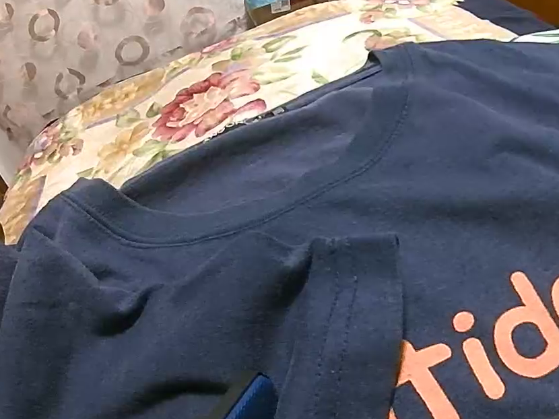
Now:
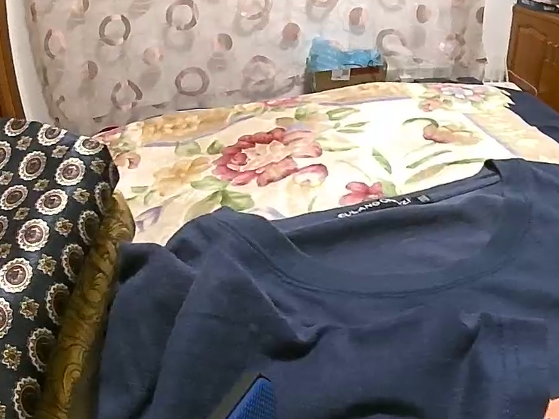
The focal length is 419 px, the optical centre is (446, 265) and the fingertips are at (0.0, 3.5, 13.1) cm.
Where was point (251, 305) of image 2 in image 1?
[66, 282]
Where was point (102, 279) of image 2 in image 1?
out of view
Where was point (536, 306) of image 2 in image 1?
[407, 218]
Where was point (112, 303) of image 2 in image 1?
out of view
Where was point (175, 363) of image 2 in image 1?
[4, 363]
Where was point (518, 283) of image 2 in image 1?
[380, 190]
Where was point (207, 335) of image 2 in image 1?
[25, 326]
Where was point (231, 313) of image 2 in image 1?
[47, 295]
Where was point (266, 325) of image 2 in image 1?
[83, 300]
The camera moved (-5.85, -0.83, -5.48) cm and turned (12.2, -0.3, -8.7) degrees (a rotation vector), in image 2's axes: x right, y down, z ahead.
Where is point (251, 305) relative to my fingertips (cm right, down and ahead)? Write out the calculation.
In image 1: (66, 282)
Lens distortion: too large to triangulate
Depth ≈ 16.0 cm
Right of the camera ≈ -8.1 cm
Down from the camera ≈ 1.6 cm
Offset = (right, down, depth) - fingertips = (-8.1, 1.6, 16.0) - (0.0, 3.5, 13.1) = (-8.1, -1.9, 2.9) cm
Between the fingers? no
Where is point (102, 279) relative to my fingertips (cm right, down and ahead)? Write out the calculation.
In image 1: out of view, so can't triangulate
Depth ≈ 13.0 cm
Right of the camera ≈ -14.3 cm
Down from the camera ≈ 0.6 cm
Offset = (right, down, depth) - fingertips = (-14.3, 0.6, 13.0) - (0.0, 3.5, 13.1) = (-14.3, -2.9, -0.1) cm
Between the fingers? no
